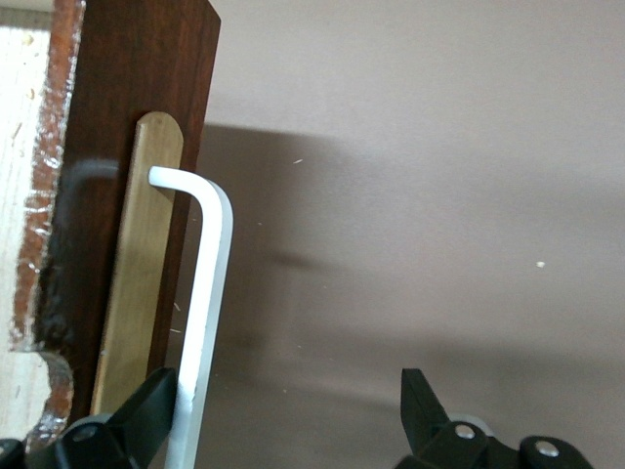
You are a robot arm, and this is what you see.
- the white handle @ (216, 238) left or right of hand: Left
